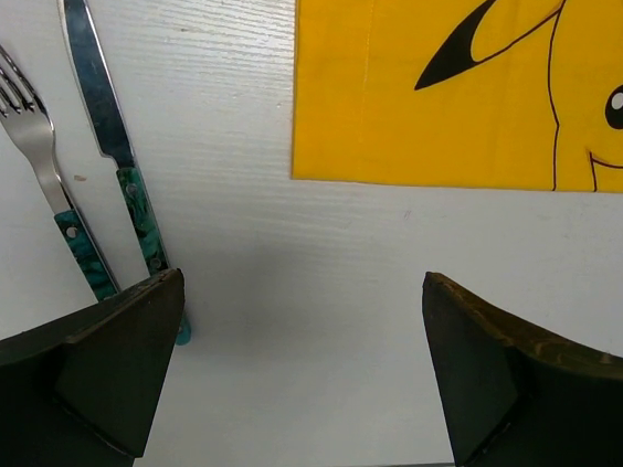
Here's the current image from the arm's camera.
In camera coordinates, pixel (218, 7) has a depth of 234mm.
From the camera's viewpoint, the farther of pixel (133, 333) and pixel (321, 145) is pixel (321, 145).
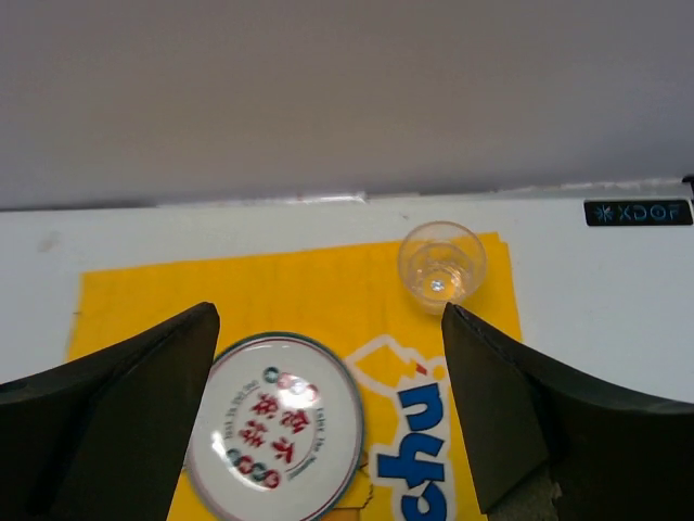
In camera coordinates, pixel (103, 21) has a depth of 325mm.
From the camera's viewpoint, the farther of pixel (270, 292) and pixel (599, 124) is pixel (270, 292).
